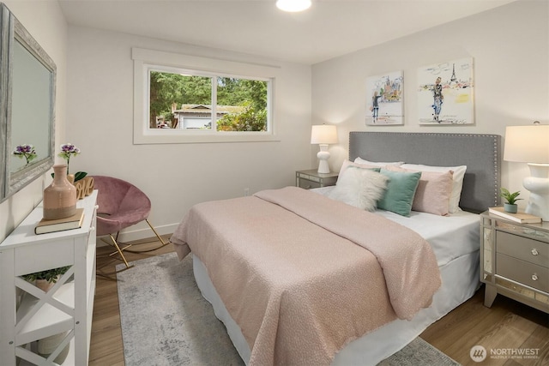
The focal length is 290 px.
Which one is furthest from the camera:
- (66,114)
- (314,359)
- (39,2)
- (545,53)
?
(66,114)

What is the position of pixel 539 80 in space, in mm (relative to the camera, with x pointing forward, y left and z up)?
(2271, -2094, 812)

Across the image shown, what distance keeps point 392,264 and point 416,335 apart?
0.65m

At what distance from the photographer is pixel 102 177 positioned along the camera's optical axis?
3096mm

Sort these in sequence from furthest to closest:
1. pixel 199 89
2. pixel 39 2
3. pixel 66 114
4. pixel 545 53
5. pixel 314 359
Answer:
1. pixel 199 89
2. pixel 66 114
3. pixel 545 53
4. pixel 39 2
5. pixel 314 359

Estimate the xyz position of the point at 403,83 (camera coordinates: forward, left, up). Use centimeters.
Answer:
(325, -146, 112)

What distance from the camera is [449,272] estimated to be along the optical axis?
6.79 feet

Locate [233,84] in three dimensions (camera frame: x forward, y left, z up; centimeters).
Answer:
(410, 58, 140)

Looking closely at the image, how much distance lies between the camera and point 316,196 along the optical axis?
2.73m

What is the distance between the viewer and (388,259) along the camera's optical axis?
5.15 ft

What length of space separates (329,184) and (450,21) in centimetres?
216

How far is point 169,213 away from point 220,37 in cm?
222

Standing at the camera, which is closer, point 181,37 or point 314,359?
point 314,359

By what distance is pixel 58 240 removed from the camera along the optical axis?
132cm

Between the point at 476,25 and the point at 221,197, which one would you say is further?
the point at 221,197

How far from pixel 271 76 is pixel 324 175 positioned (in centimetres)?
166

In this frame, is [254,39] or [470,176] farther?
[254,39]

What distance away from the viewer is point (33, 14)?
1.71m

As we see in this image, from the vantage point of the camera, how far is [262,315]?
132 cm

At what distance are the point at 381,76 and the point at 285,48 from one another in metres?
1.26

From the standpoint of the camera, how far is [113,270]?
276 centimetres

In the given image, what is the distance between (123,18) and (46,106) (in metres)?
1.38

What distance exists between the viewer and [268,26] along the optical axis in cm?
295
